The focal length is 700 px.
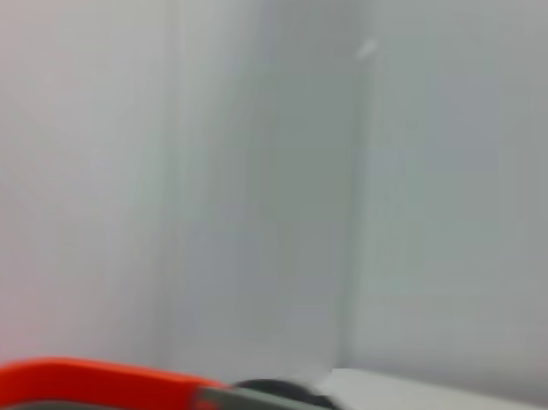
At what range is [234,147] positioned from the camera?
642 mm

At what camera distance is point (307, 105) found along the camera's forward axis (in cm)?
76.3

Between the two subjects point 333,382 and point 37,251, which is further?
point 333,382

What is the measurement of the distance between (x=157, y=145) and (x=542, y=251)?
509 mm

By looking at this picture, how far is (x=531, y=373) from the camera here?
0.858 meters

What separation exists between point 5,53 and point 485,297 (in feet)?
2.133

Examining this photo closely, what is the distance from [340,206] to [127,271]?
1.331 ft

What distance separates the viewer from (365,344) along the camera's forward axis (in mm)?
934

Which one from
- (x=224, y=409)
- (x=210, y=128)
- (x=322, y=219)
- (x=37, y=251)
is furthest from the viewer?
(x=322, y=219)

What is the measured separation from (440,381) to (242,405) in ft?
1.918

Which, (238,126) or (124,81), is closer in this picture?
(124,81)

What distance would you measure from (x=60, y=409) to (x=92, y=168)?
0.159 meters

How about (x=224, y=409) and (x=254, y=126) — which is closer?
(x=224, y=409)

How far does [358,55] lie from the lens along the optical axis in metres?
0.869

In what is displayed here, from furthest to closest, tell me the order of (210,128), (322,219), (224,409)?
(322,219)
(210,128)
(224,409)

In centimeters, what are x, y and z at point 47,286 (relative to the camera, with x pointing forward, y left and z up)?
(45.8, 14.7, -5.3)

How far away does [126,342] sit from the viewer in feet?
1.764

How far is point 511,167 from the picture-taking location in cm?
83.0

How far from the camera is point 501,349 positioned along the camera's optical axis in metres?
0.868

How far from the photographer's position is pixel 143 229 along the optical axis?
0.540 meters

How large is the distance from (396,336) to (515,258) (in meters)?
0.182

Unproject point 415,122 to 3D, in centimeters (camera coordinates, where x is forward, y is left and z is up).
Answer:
(86.2, -17.3, 10.1)

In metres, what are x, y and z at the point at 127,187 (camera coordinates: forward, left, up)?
(0.517, 0.108, 0.013)
